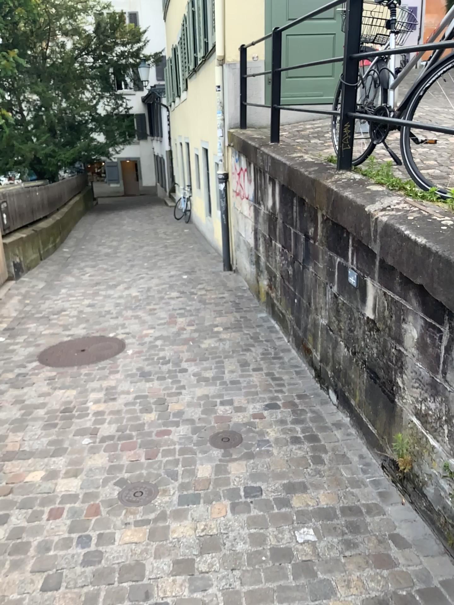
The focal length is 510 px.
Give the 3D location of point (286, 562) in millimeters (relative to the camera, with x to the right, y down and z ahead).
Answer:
(230, 1020, 1939)

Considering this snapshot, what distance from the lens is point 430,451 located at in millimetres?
2025

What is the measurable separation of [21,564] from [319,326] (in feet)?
7.14

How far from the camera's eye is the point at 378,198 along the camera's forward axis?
242 centimetres

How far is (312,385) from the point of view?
3.48 meters

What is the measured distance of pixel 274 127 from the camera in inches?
185

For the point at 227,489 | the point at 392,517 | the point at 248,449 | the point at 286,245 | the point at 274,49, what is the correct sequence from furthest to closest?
the point at 274,49 → the point at 286,245 → the point at 248,449 → the point at 227,489 → the point at 392,517

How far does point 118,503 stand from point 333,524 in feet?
3.22

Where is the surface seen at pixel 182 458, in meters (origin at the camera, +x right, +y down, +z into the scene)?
(-0.23, 0.86, 2.69)

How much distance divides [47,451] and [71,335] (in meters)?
2.07

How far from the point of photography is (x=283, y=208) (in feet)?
13.5

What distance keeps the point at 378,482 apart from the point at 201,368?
179 centimetres

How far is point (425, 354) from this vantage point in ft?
6.61

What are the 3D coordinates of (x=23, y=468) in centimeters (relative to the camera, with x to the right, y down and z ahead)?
(-108, 92, 271)

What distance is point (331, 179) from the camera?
9.34ft

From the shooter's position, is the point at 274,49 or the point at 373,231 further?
the point at 274,49

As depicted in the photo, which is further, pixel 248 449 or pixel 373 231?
pixel 248 449

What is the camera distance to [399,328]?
2217mm

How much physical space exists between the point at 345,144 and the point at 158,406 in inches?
79.2

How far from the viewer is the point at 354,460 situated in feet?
8.44

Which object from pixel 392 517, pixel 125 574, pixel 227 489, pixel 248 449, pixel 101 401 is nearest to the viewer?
pixel 125 574

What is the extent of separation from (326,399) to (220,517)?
1282mm

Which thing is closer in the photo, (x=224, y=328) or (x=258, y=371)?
(x=258, y=371)
